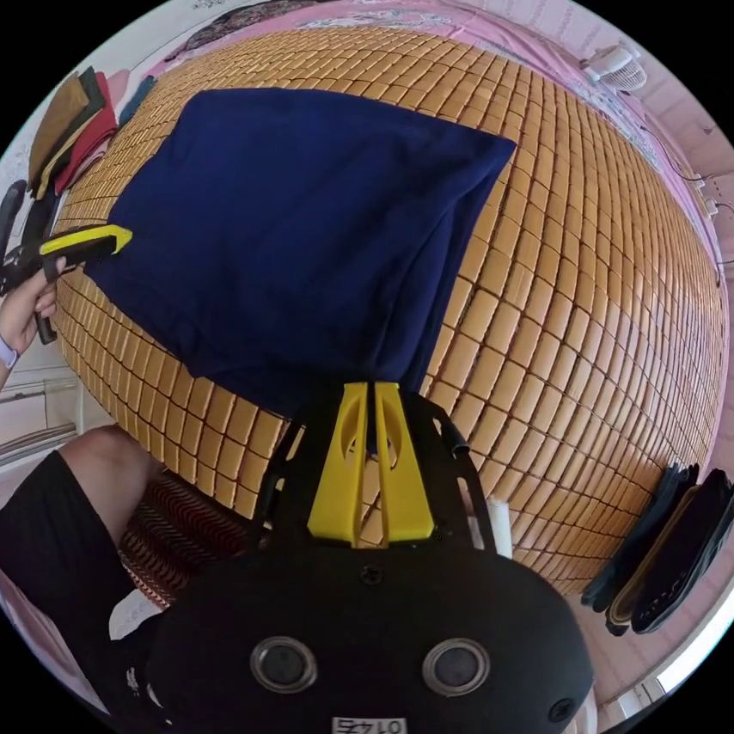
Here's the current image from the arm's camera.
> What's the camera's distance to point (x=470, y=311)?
0.193m
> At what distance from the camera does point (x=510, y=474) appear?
0.194m
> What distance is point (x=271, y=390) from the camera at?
0.193m
